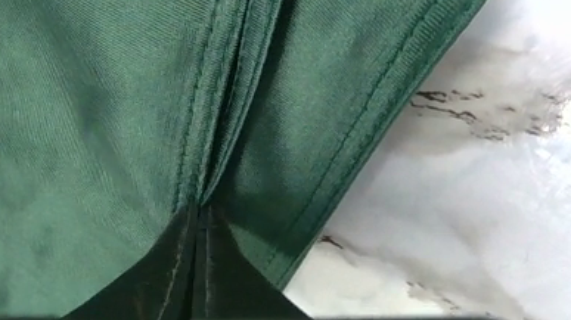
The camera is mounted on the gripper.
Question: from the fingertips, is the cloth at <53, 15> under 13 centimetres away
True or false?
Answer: True

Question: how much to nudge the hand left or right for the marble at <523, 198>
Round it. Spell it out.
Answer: Right: seven centimetres

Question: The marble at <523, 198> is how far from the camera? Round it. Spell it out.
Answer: Twelve centimetres

